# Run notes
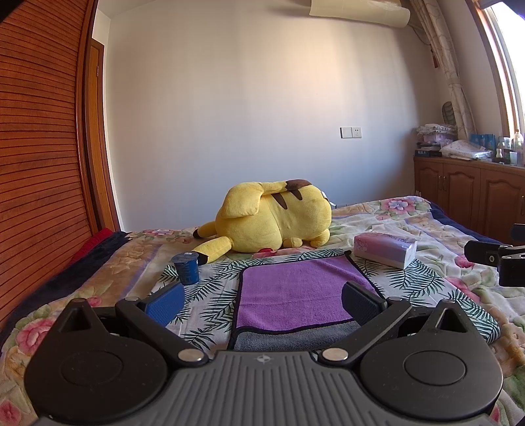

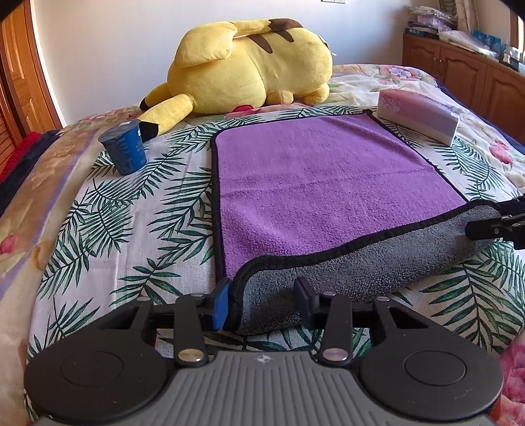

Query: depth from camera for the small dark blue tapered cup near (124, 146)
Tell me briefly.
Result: Maybe 283 millimetres.
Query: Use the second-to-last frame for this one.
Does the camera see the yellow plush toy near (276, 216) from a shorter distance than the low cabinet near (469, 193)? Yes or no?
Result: yes
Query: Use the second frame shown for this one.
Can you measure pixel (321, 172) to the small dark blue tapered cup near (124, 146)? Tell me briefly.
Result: Approximately 262 millimetres.
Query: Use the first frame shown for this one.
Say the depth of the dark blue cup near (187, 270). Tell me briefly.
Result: About 554 millimetres from the camera.
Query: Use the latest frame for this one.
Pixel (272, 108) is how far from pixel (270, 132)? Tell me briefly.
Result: About 164 millimetres.
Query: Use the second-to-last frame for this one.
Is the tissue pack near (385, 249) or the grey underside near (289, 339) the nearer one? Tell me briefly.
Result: Looks like the grey underside.
